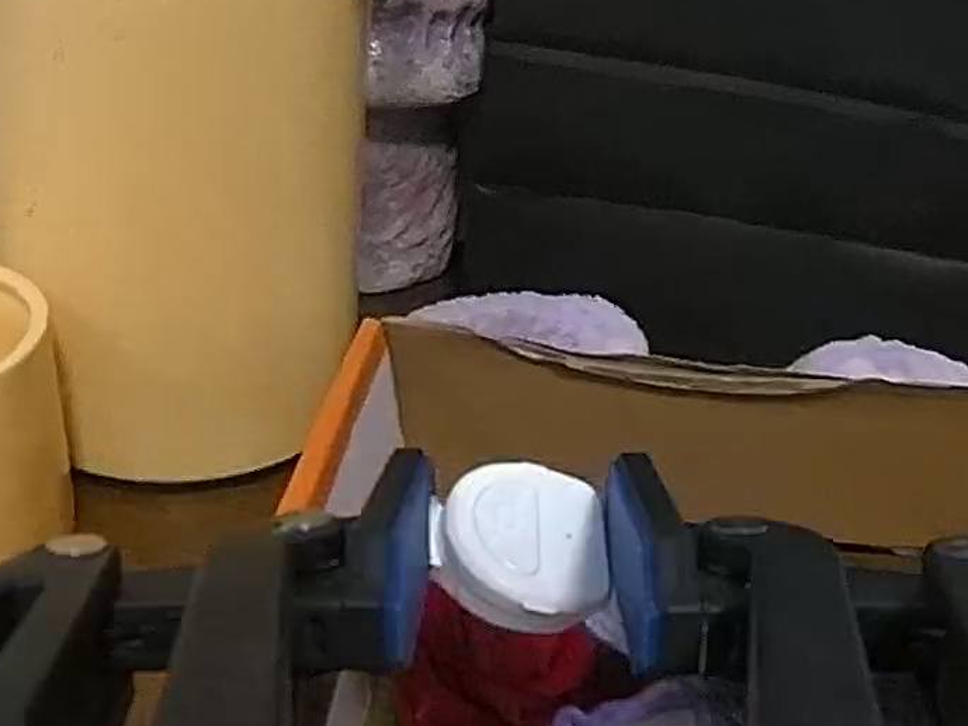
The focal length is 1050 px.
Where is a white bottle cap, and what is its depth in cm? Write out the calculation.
Location: (514, 532)
Opposite edges: (521, 462), (521, 631)
Size in pixels = 631 - 462 = 169 px
Real size ~ 2.4 cm
Distance from the camera = focal length * real size / size in pixels = 1050 * 2.4 / 169 = 14.9 cm
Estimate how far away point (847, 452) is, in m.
0.311
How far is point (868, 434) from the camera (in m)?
0.308
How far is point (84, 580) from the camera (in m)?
0.089
